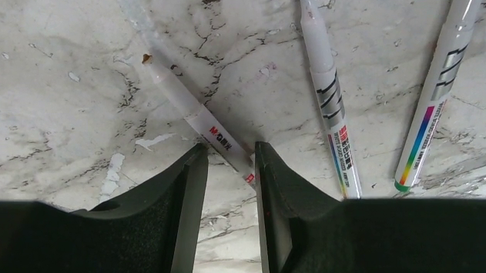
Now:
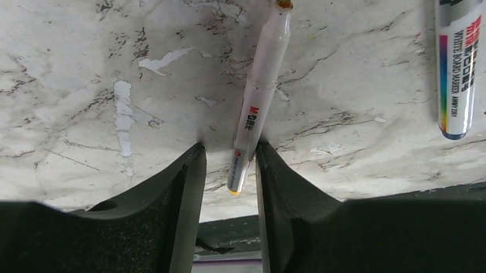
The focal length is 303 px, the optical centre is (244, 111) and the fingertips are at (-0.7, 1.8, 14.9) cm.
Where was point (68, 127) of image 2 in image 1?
[59, 190]
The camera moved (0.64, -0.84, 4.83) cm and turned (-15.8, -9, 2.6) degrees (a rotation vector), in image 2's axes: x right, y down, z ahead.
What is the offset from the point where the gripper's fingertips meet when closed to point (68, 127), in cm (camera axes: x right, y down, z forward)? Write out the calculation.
Same point in image 1: (59, 190)
Lens distortion: small
Corrected for the turn = (59, 190) rotated by (15.8, 9, -2.6) degrees = (126, 108)
Shift in x = 126 − 68 = 58 px
Pixels from centre = 126 − 244 = -118 px
Depth = (focal length × move right − pixels from centre × move ahead) / shift = (303 × 0.64 − (-118) × 4.83) / 58 = (193.92 − (-569.94)) / 58 = 763.86 / 58 = 13.2 cm
Right of the camera = (x − centre x) × depth / focal length = (68 − 244) × 13.2 / 303 = -7.7 cm
Down from the camera = (y − centre y) × depth / focal length = (127 − 111) × 13.2 / 303 = 0.7 cm
Offset = (right, down, depth) − fingertips = (-7.7, 0.7, 13.2) − (-0.7, 1.8, 14.9) = (-7.0, -1.1, -1.7) cm
Between the fingers? no
